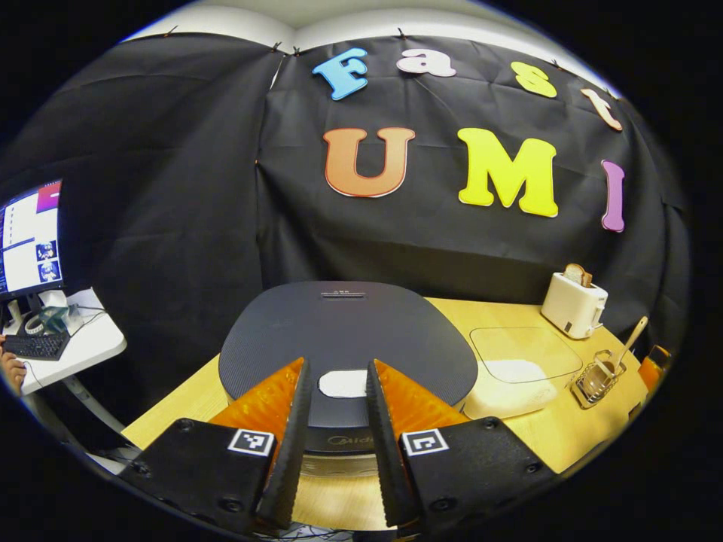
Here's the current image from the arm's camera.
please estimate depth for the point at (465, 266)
67.9cm

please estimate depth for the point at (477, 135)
54.5cm

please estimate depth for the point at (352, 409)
10.7cm

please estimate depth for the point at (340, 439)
10.1cm

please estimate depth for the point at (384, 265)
74.9cm

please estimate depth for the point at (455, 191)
62.8cm

